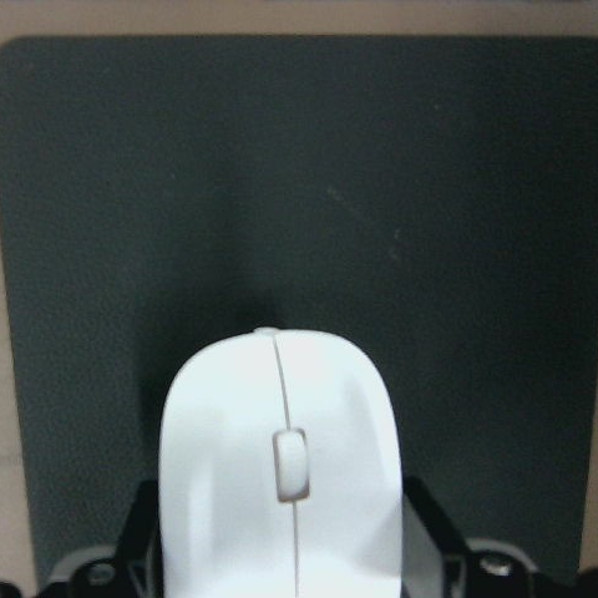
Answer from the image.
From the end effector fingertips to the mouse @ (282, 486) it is 0.034 m.
